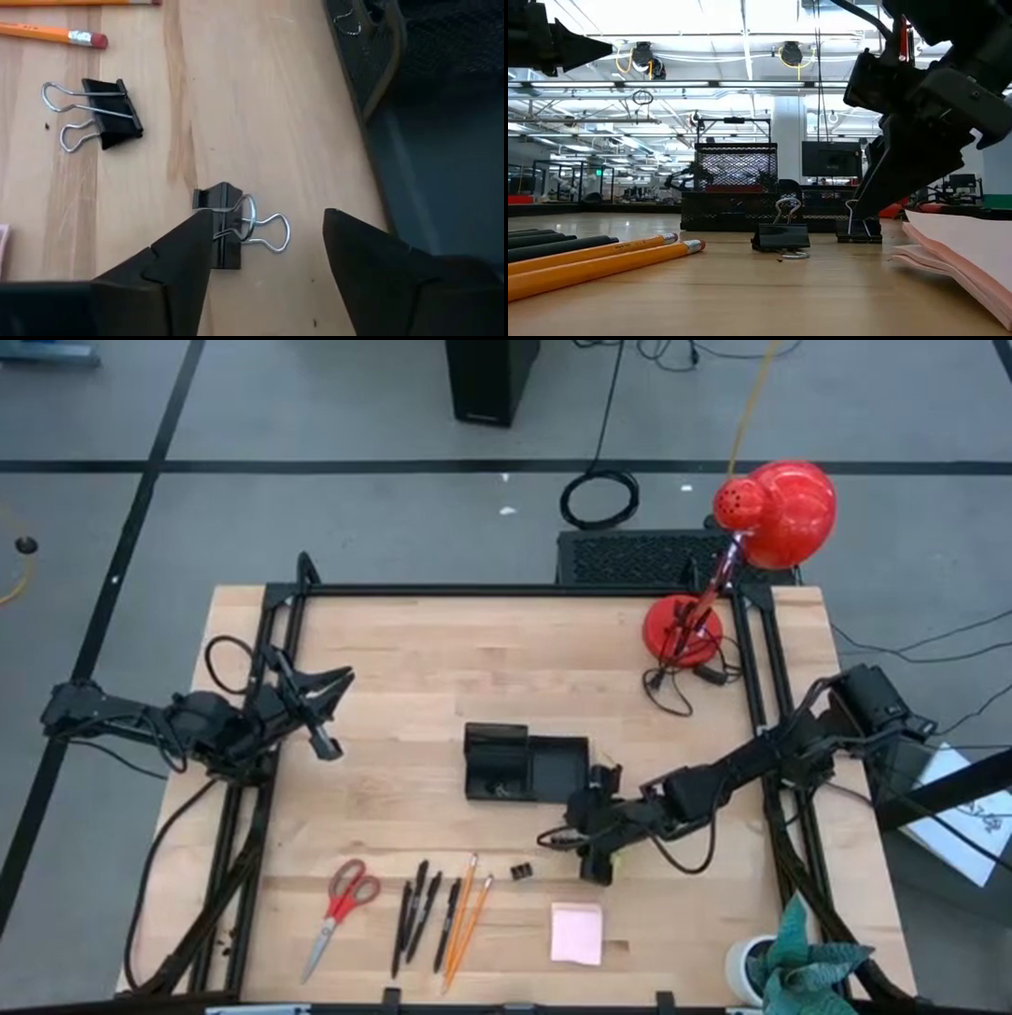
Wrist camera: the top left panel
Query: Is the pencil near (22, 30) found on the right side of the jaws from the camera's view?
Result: no
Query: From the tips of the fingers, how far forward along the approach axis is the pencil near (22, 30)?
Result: 0.095 m
